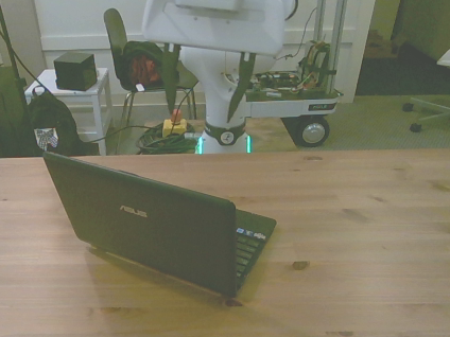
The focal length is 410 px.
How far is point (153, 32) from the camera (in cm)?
57.4
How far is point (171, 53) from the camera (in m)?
0.581
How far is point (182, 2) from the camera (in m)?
0.558
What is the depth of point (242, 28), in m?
0.543
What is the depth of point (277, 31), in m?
0.532
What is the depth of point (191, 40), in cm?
56.4
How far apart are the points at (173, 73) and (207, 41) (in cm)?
6.4
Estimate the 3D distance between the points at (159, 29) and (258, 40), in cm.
13.6
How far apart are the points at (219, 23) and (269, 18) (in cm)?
6.4
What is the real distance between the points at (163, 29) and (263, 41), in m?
0.137
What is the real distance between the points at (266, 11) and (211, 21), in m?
0.072
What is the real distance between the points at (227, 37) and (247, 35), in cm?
2.6
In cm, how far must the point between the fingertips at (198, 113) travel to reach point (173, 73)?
6.8
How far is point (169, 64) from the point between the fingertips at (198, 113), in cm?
8.2
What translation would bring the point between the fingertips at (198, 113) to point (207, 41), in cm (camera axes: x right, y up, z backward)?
0.8, 9.0, 4.1
